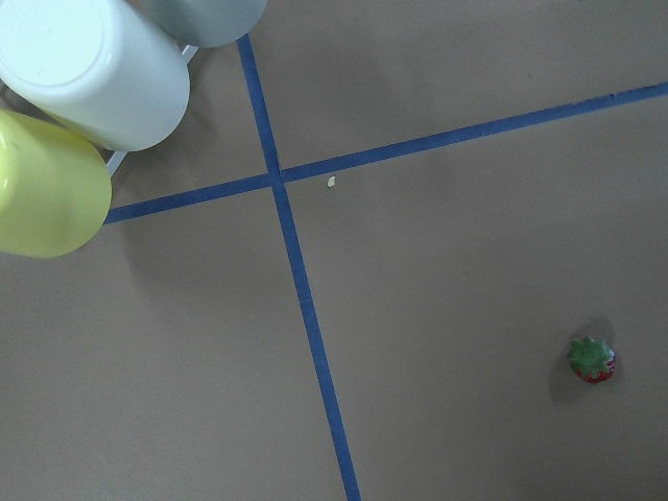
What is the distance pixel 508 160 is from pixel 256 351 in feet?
0.774

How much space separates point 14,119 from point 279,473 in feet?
0.917

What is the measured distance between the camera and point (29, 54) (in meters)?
0.194

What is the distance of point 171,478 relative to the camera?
13.73 inches

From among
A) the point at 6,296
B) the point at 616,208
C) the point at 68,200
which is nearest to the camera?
the point at 68,200

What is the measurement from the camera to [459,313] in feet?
1.189

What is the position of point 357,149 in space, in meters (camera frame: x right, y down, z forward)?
(0.017, -0.077, 0.360)

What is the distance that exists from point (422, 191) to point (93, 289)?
24.9cm

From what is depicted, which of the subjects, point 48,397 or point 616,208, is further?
point 616,208

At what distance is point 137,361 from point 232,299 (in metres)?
0.081

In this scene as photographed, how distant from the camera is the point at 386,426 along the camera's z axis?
35.8 centimetres

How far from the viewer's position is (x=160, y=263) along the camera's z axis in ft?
1.149

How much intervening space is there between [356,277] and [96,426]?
0.215m

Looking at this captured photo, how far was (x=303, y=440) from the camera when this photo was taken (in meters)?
0.355

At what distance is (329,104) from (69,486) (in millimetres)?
333

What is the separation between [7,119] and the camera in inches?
7.96

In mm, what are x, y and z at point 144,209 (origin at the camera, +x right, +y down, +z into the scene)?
(-137, -32, 350)

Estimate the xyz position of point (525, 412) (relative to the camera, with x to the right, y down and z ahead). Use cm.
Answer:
(14.3, 12.0, 36.4)

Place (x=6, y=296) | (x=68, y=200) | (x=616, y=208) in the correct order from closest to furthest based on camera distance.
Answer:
1. (x=68, y=200)
2. (x=6, y=296)
3. (x=616, y=208)

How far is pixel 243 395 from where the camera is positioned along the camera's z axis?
13.88 inches

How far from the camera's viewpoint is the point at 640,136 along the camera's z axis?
0.372 m

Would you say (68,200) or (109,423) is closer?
(68,200)
